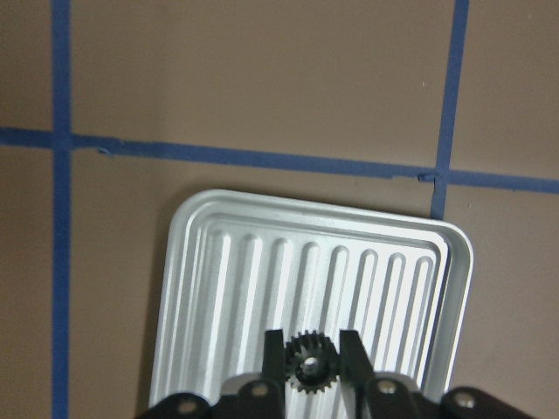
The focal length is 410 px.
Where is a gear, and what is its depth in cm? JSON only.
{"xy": [311, 355], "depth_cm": 15.3}
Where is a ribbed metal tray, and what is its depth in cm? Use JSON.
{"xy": [258, 262], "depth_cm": 25.6}
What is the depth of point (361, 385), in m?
0.118
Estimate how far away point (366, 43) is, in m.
0.249
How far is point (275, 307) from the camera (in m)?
0.261
